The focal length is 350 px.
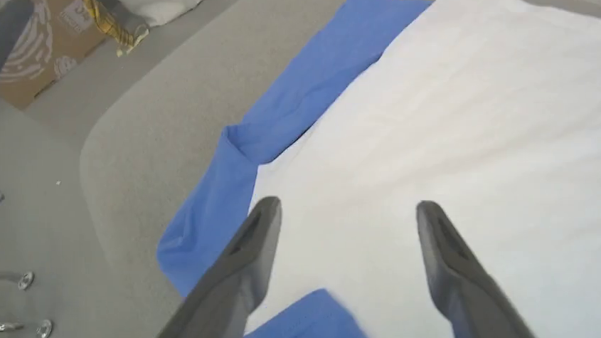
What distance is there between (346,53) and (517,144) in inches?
7.28

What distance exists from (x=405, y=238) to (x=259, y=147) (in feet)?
0.521

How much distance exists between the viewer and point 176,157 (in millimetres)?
374

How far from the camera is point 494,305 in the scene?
0.069 m

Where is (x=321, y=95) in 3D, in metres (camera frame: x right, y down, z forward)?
(0.020, -0.067, 0.324)

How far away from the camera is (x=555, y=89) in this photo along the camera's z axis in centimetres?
23.8

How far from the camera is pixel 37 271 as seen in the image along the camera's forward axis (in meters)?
1.180

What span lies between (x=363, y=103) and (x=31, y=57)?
1.831 metres

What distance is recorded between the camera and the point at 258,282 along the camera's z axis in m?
0.084

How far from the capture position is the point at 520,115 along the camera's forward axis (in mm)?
237

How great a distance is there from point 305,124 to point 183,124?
0.509 ft

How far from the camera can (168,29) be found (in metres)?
1.486

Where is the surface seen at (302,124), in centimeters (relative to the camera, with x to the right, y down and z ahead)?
(0.2, -4.0, 31.7)

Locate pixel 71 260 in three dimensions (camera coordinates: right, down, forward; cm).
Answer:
(-70.7, 28.5, 113.5)

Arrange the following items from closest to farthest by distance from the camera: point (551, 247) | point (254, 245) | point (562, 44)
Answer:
point (254, 245) < point (551, 247) < point (562, 44)

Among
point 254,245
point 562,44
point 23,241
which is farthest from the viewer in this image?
point 23,241

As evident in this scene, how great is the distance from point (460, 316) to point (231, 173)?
25.8 cm

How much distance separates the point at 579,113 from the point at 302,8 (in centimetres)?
32.6

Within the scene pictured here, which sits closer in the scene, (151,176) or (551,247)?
(551,247)

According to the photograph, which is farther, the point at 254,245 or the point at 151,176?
the point at 151,176

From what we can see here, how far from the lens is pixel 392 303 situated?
0.207 metres

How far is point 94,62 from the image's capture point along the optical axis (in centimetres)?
163.4

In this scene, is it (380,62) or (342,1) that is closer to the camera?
(380,62)
